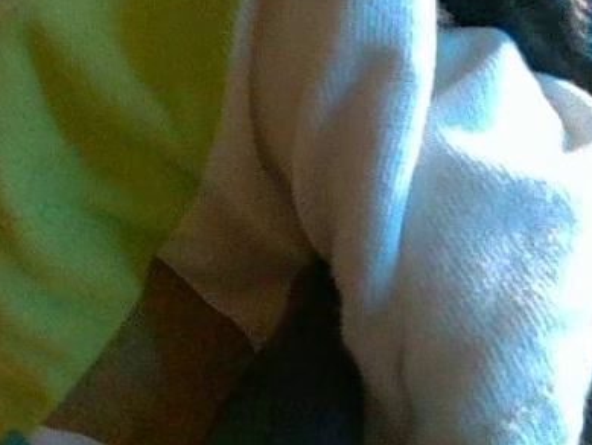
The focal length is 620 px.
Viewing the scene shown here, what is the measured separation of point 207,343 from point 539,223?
6.1cm

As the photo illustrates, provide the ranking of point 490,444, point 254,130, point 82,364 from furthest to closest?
1. point 82,364
2. point 254,130
3. point 490,444

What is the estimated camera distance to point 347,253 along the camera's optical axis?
5.9cm

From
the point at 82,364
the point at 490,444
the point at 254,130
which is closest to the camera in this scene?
the point at 490,444

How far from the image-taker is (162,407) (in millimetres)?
96

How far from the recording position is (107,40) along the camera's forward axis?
0.083 meters

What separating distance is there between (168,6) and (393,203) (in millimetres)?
42

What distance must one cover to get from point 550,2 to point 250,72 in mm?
33

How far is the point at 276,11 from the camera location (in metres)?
0.065

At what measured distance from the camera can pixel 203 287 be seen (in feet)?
0.319

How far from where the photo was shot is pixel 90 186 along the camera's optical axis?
92 mm

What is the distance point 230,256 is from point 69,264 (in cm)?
2.3

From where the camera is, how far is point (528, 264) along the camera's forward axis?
2.05 inches

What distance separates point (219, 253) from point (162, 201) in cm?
1.1

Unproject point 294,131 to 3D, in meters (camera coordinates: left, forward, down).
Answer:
(0.000, 0.065, -0.009)

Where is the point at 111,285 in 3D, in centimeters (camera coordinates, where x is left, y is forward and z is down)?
(2.7, 9.4, 0.9)

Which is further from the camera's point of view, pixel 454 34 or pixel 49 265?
pixel 49 265

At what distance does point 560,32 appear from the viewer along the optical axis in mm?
59

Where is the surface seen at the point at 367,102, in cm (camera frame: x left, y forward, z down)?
(-0.7, 5.6, -1.1)

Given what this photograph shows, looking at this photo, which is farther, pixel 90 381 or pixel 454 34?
pixel 90 381

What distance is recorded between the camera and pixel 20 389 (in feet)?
0.316

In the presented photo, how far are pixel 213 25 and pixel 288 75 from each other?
1.4cm

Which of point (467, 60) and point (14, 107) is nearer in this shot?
point (467, 60)
